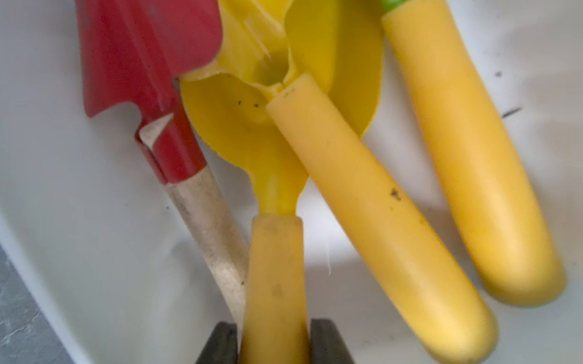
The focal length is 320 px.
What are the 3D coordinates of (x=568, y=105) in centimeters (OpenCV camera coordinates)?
(9.3, -2.5, 11.2)

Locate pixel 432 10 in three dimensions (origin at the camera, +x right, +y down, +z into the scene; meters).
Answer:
(0.040, -0.046, 0.091)

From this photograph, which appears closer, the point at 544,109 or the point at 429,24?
the point at 429,24

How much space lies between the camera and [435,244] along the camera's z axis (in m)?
0.107

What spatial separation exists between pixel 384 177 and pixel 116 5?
9.9 cm

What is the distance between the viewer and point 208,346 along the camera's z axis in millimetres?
82

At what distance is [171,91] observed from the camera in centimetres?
10.0

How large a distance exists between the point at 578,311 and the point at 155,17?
158 millimetres

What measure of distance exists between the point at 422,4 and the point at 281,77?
1.77 inches

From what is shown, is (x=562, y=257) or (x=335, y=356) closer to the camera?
(x=335, y=356)

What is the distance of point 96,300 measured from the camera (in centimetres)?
9.4

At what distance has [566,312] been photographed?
111 millimetres

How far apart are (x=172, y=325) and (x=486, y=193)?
0.382ft

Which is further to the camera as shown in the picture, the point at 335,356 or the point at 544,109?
the point at 544,109

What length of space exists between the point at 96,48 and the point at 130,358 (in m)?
0.095

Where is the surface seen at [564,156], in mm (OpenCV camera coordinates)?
(93, -9, 115)

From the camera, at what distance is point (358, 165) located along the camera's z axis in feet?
0.331

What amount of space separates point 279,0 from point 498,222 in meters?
0.094

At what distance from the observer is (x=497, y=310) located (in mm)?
122

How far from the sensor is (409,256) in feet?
0.339

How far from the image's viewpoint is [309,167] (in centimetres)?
10.4
